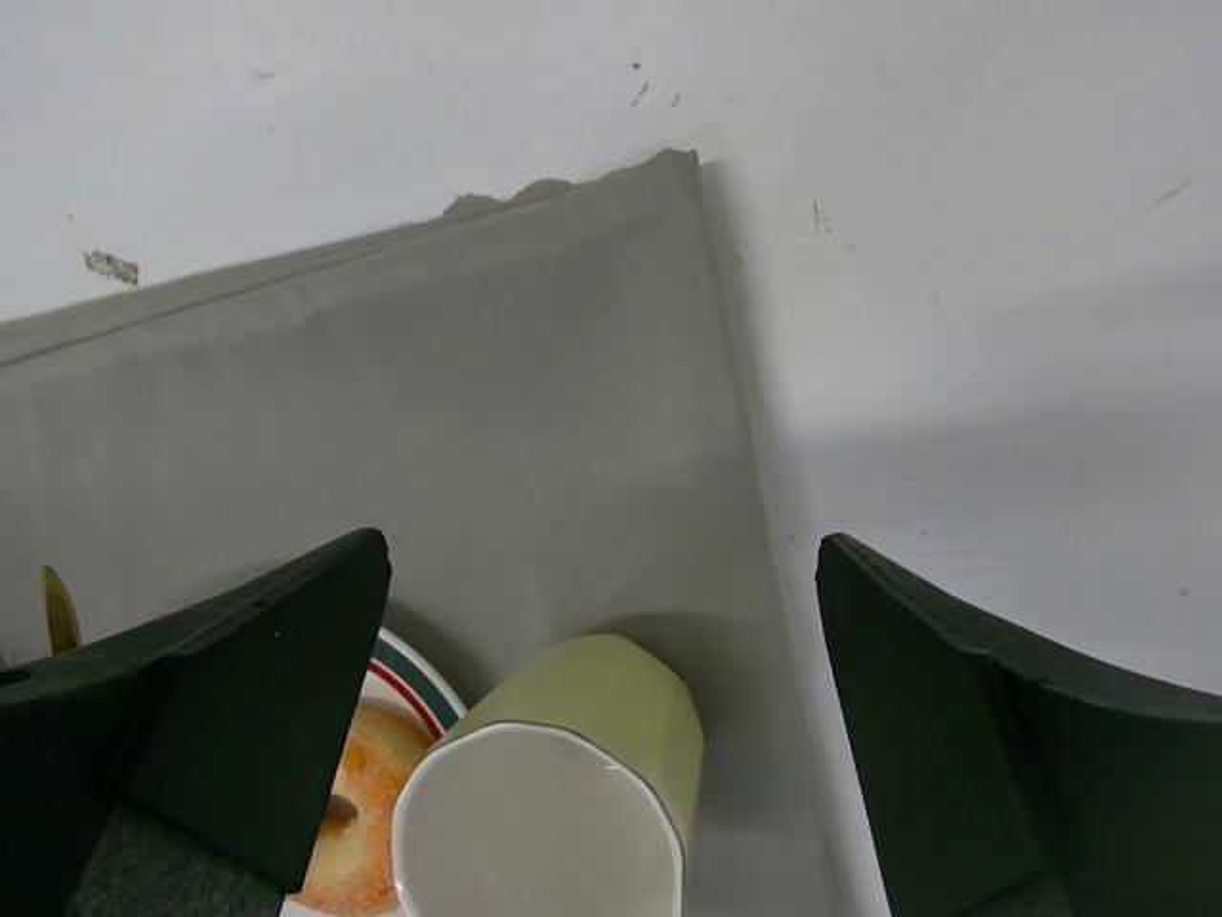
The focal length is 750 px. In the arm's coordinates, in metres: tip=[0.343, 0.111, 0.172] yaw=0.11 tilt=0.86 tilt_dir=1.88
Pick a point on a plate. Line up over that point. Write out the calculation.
Plate: pixel (405, 686)
Spot straight below the gripper: (697, 490)
Gap right in the image ~ -0.120 m
Gap up in the image ~ -0.084 m
Image right, in the arm's axes = (cos(yaw), sin(yaw)) = (cos(0.11), sin(0.11)) = (0.994, 0.110)
Image up, in the arm's axes = (-sin(yaw), cos(yaw)) = (-0.110, 0.994)
Move = gap right * image right + gap up * image up = -0.120 * (0.994, 0.110) + (-0.084) * (-0.110, 0.994) = (-0.110, -0.097) m
Goal = tip + move = (0.343, 0.111) + (-0.110, -0.097) = (0.233, 0.014) m
Length of the move = sqrt((-0.110)**2 + (-0.097)**2) = 0.147 m
Already lined up (within 0.02 m)? 0.147 >= 0.02, so no
